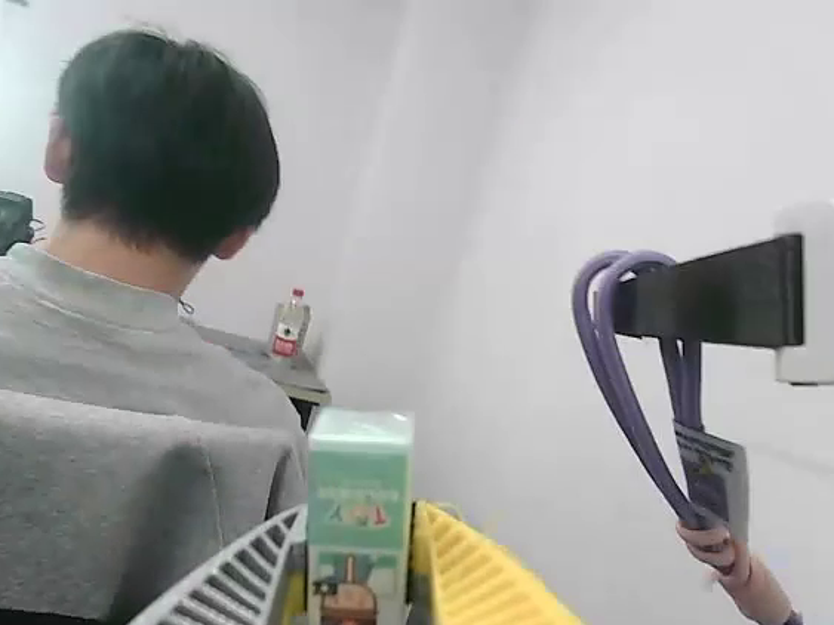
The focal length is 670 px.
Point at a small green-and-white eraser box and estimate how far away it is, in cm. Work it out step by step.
Pixel: (359, 459)
Opposite edges: (309, 559), (408, 562)
Apparent span = √((408 − 309)² + (562 − 559)²) = 99 px
Real span ≈ 1.7 cm
Depth = focal length × real span / apparent span = 670 × 1.7 / 99 = 11.5 cm
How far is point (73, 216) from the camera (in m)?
0.56
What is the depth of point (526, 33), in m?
1.85
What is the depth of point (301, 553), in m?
0.12
